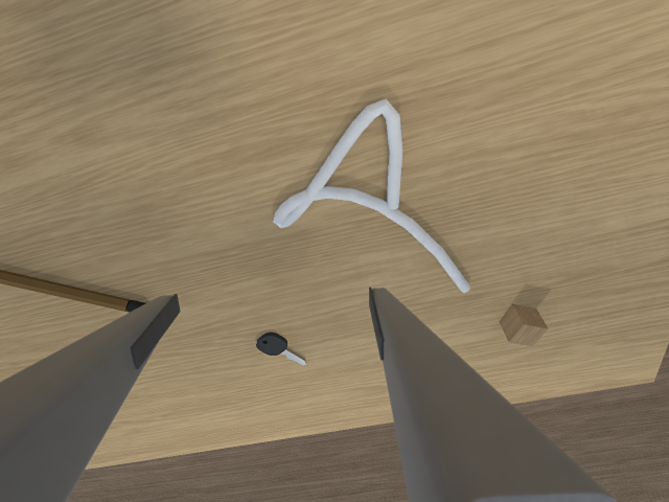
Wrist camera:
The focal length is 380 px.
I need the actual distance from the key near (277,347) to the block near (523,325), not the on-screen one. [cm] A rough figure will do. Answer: The vector from the key near (277,347) to the block near (523,325) has a length of 18 cm.
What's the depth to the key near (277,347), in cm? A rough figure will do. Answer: The camera is separated from the key near (277,347) by 29 cm.
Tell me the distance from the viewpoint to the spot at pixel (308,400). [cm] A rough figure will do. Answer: Measured from the camera, the spot at pixel (308,400) is 34 cm away.
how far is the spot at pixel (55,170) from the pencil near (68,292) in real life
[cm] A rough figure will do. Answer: The segment joining the pencil near (68,292) and the spot at pixel (55,170) has a length of 9 cm.
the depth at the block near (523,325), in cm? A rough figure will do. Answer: The camera is separated from the block near (523,325) by 25 cm.
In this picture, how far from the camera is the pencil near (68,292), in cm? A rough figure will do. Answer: From the lens, the pencil near (68,292) is about 25 cm away.
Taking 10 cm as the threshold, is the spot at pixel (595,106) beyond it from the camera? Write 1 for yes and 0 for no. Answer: 1
